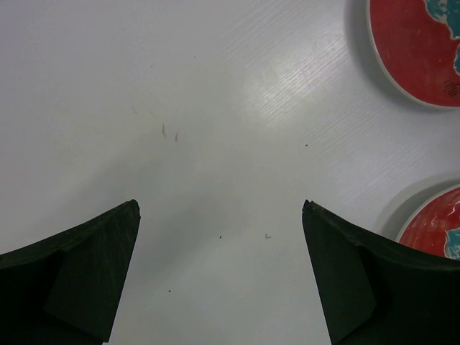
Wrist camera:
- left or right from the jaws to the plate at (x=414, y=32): right
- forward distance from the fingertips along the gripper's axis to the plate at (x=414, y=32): 0.230 metres
